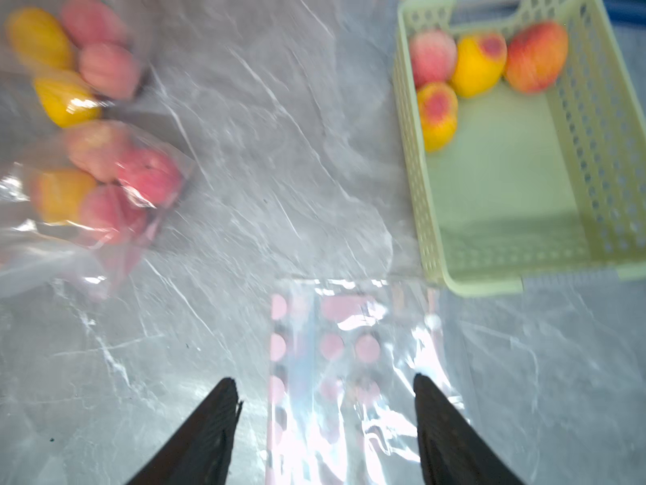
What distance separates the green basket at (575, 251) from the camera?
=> The depth is 31.0 cm.
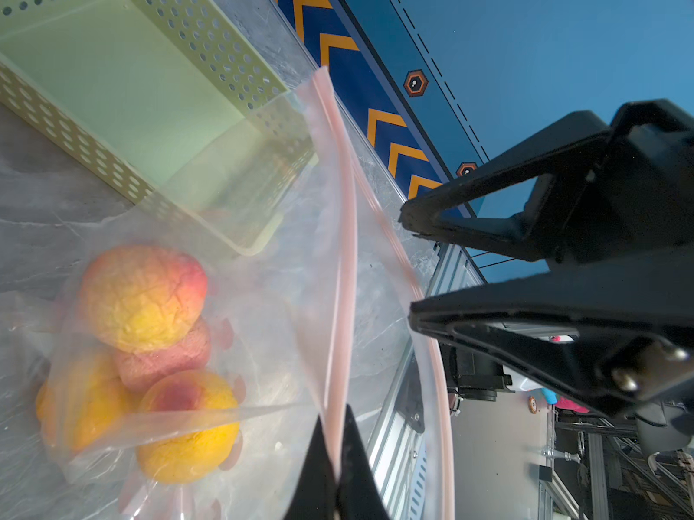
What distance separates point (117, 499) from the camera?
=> The depth is 23.9 cm.
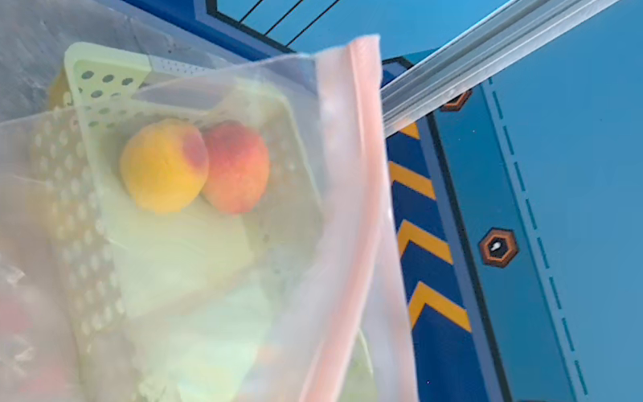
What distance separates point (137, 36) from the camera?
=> The depth is 48.6 cm.
